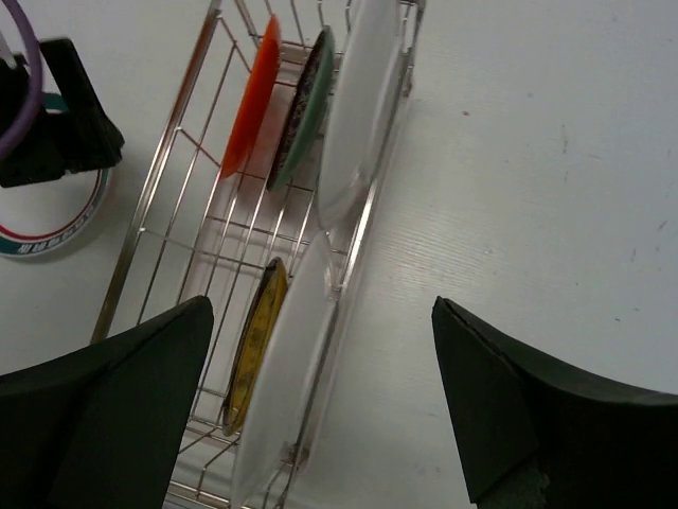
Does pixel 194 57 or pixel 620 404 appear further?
pixel 194 57

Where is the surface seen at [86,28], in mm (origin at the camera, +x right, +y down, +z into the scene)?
(-323, -296, 523)

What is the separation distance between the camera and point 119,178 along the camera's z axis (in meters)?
0.486

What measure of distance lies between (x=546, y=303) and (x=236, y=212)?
341 millimetres

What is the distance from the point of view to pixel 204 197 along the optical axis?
47.2 cm

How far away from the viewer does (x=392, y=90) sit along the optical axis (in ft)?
0.992

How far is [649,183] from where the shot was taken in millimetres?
430

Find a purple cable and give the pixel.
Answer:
(36, 83)

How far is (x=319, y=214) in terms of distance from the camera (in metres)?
0.282

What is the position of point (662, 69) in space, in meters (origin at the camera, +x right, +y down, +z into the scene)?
(0.351, -0.208, 0.446)

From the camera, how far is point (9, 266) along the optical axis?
1.581ft

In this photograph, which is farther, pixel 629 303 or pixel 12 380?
pixel 629 303

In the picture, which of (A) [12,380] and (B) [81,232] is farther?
(B) [81,232]

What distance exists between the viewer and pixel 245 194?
0.461 m

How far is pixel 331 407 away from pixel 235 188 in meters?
0.260

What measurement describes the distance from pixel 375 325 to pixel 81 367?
367 millimetres

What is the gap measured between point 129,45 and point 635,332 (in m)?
0.662

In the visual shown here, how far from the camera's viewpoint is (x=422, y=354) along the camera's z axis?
42.6 cm
